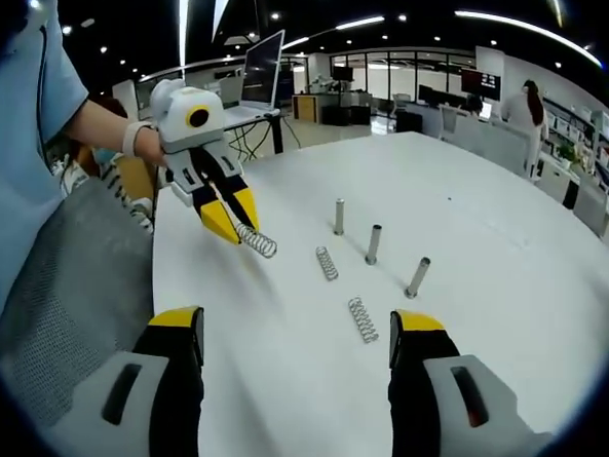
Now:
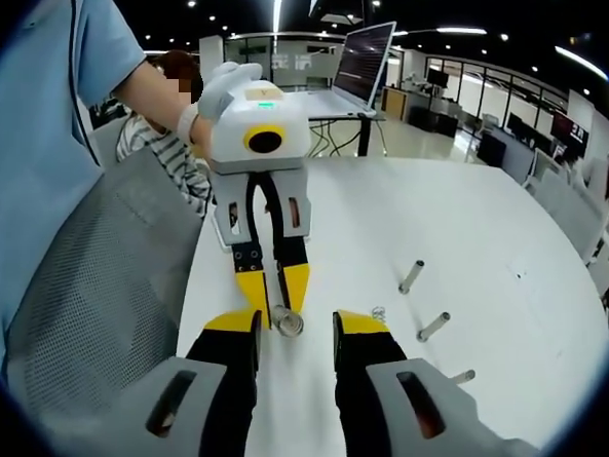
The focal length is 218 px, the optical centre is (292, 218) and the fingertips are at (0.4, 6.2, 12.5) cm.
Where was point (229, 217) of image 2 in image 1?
[185, 178]
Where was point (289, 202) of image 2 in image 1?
[222, 159]
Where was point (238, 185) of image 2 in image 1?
[184, 158]
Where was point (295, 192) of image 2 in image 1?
[224, 153]
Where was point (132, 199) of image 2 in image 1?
[91, 219]
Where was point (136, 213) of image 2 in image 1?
[96, 230]
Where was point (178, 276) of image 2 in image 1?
[142, 283]
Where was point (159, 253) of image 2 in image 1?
[121, 263]
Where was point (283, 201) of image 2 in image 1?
[218, 159]
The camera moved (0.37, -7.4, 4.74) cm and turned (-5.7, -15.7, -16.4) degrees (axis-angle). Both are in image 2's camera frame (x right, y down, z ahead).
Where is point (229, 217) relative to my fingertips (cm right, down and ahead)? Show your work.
In image 1: (185, 178)
Lens distortion: too large to triangulate
Estimated depth ≈ 16.6 cm
Right of the camera = (x - centre x) · depth / focal length = (229 - 292) · 16.6 / 218 = -4.8 cm
Down from the camera = (y - centre y) · depth / focal length = (217 - 218) · 16.6 / 218 = -0.1 cm
Offset = (right, down, depth) - fingertips = (-4.8, -0.1, 16.6) - (0.4, 6.2, 12.5) = (-5.2, -6.3, 4.1) cm
Between the fingers? no
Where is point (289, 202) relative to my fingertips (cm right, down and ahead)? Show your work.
In image 1: (222, 159)
Lens distortion: too large to triangulate
Estimated depth ≈ 17.9 cm
Right of the camera = (x - centre x) · depth / focal length = (289 - 292) · 17.9 / 218 = -0.2 cm
Down from the camera = (y - centre y) · depth / focal length = (202 - 218) · 17.9 / 218 = -1.3 cm
Offset = (right, down, depth) - fingertips = (-0.2, -1.3, 17.9) - (0.4, 6.2, 12.5) = (-0.6, -7.5, 5.4) cm
Between the fingers? no
